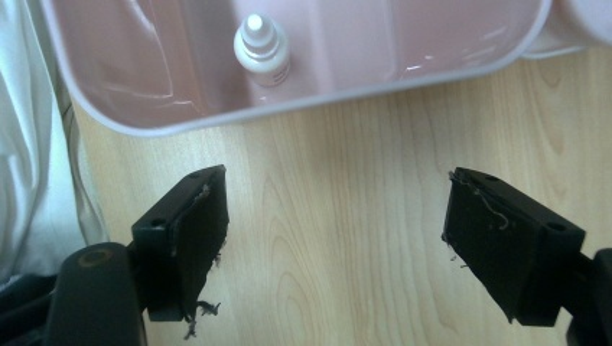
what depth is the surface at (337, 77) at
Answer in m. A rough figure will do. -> approximately 0.22 metres
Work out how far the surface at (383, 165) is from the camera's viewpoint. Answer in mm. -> approximately 236 millimetres
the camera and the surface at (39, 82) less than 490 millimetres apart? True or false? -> true
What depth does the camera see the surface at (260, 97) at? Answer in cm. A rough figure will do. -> approximately 22 centimetres
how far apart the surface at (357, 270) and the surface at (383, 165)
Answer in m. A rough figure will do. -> approximately 0.09 metres
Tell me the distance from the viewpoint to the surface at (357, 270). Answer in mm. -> approximately 248 millimetres
